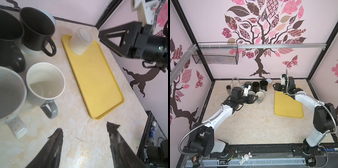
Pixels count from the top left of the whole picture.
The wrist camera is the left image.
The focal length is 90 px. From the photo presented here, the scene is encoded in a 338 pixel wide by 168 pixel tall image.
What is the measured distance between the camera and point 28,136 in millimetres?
231

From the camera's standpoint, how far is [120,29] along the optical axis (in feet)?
0.66

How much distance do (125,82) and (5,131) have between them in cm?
63.0

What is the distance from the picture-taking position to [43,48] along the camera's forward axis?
29.4cm

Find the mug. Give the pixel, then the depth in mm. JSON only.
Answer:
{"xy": [81, 42], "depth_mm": 387}

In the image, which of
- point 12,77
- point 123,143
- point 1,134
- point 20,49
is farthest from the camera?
point 20,49

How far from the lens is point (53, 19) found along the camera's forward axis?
13.85 inches

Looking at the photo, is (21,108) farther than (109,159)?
No

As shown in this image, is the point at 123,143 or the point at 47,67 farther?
the point at 47,67

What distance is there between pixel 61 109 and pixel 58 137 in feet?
0.75

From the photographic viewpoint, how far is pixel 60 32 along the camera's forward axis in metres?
0.44

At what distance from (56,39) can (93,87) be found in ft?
0.84

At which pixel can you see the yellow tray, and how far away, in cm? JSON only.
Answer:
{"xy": [96, 81], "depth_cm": 45.2}

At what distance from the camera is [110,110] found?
0.43m

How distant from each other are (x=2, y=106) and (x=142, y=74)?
0.75 meters

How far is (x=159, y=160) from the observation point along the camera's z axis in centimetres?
39.6

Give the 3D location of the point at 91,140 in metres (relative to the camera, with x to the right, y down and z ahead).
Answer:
(0.025, 0.178, 0.325)

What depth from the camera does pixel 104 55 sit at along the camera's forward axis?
22.62 inches

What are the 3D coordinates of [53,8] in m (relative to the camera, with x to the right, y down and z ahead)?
(-0.153, -0.348, 0.452)
